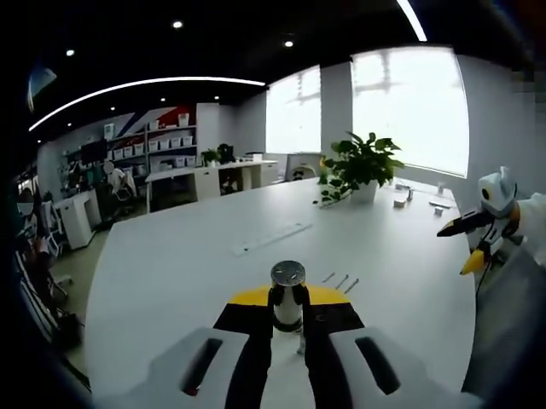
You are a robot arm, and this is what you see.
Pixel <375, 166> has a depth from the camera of 77.8 cm.
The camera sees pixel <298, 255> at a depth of 45.3 cm.
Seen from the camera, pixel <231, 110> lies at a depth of 505.9 cm.
